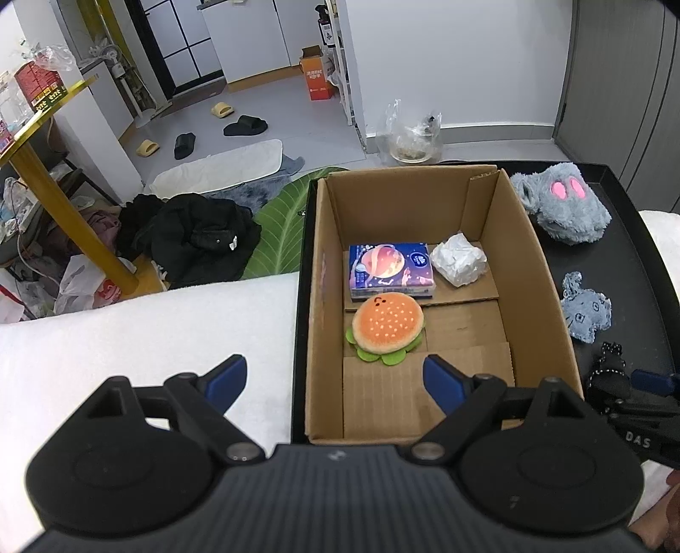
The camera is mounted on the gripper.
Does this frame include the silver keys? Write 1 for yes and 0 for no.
0
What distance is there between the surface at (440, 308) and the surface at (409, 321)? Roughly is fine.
Approx. 0.04 m.
